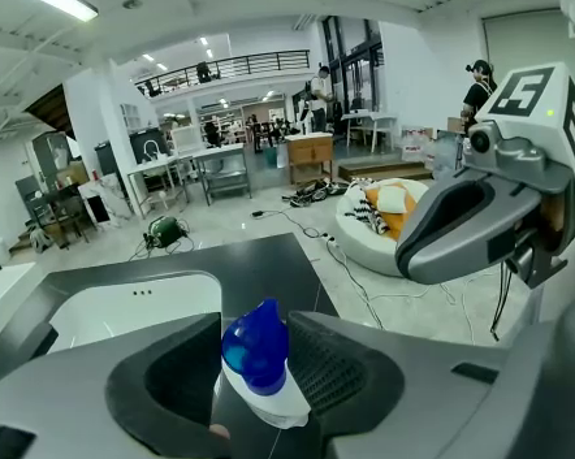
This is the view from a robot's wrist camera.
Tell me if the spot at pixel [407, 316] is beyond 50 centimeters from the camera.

Yep.

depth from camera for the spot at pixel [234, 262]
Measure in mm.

About 434 millimeters.

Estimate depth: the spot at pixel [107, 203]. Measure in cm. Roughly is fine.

About 214 centimeters.

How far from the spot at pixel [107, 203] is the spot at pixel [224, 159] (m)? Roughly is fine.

About 1.95 meters.

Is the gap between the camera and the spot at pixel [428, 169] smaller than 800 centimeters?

Yep.

